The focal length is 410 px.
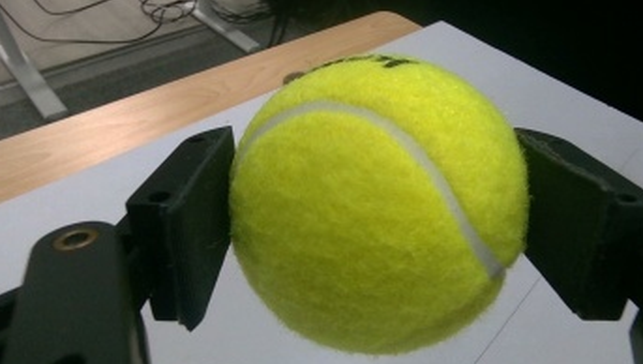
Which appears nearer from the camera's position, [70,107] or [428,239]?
[428,239]

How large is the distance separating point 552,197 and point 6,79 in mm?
1884

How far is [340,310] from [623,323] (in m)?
0.287

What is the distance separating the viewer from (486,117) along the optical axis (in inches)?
3.43

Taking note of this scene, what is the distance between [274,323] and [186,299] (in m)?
0.178

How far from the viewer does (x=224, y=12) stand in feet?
6.582

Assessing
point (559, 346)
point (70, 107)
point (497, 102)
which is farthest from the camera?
point (70, 107)

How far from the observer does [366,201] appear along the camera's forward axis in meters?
0.078

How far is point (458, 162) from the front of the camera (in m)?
0.078

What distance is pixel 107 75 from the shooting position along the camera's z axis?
1585 millimetres

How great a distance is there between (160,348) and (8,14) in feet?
7.086

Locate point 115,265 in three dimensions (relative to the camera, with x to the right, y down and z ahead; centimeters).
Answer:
(-3.4, 1.4, 6.8)

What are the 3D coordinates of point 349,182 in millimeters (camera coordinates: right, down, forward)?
(6, 0, 79)

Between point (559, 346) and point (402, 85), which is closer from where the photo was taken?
point (402, 85)

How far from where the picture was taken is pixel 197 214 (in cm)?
8.4

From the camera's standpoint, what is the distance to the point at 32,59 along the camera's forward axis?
160.6 cm

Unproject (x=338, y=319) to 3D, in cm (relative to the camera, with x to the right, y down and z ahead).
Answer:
(0.4, 3.0, 8.6)

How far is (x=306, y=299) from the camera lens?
8.7cm

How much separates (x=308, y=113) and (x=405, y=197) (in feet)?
0.087

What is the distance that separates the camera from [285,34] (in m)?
1.932

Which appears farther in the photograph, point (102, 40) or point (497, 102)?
point (102, 40)

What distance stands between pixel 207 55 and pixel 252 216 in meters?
1.808

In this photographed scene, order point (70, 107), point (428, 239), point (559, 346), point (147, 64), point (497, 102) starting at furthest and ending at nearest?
point (147, 64)
point (70, 107)
point (497, 102)
point (559, 346)
point (428, 239)
